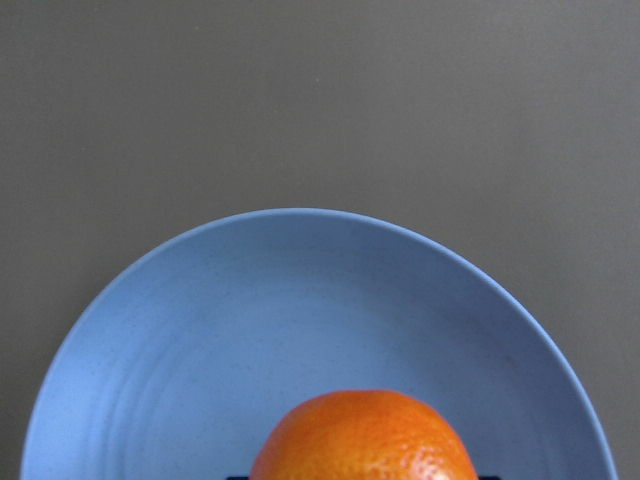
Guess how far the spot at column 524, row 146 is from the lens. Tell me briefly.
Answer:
The spot at column 524, row 146 appears at a camera distance of 19.9 cm.
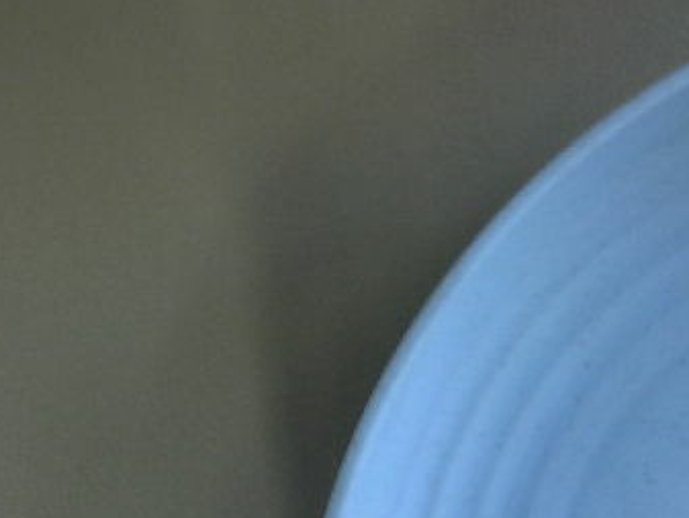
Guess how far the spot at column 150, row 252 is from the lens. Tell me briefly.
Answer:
The spot at column 150, row 252 appears at a camera distance of 16.9 cm.
